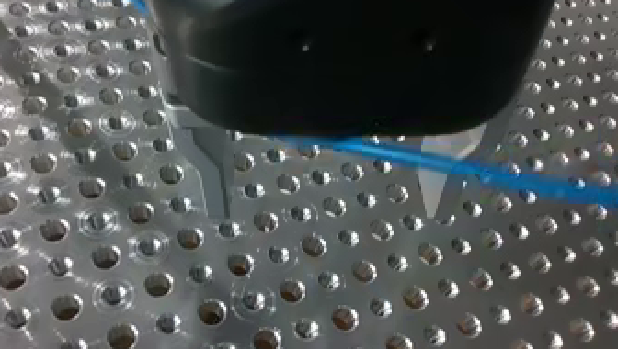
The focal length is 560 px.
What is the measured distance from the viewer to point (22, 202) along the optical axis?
0.190m

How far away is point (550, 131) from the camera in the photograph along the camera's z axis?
269 mm

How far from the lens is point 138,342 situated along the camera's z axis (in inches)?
6.76

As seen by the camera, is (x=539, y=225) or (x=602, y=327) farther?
(x=539, y=225)

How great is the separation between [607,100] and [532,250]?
119mm

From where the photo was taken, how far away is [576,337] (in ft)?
0.680

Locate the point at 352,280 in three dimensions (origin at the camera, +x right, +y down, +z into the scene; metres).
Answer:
(0.015, 0.038, 0.200)

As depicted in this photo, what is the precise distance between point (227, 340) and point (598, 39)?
0.271 meters

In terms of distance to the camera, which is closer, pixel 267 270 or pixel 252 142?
pixel 267 270

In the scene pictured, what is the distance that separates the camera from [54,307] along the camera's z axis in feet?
0.570

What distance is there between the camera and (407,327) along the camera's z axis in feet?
0.639

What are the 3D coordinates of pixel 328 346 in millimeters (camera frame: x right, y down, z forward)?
(6, 57, 185)

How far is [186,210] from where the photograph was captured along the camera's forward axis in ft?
0.664

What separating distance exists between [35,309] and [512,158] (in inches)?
7.86

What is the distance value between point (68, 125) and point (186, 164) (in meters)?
0.048

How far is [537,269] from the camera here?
22.1 centimetres

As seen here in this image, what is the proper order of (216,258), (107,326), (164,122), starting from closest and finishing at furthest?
(107,326) → (216,258) → (164,122)
